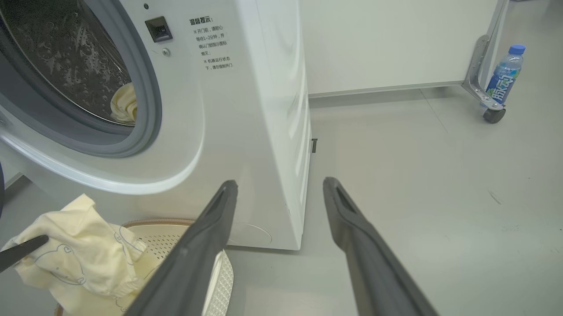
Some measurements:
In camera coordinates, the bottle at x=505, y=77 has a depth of 65 centimetres.
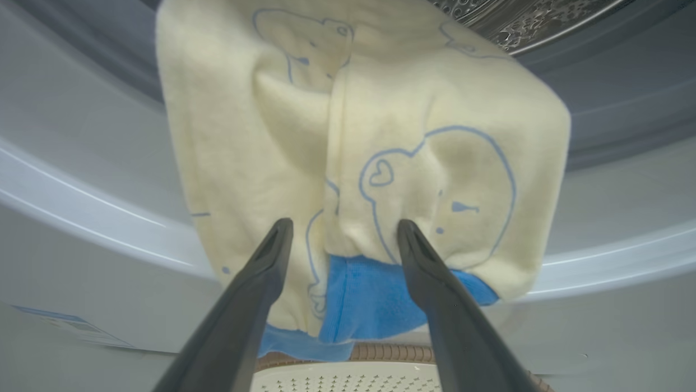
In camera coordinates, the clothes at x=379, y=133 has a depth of 9 centimetres.
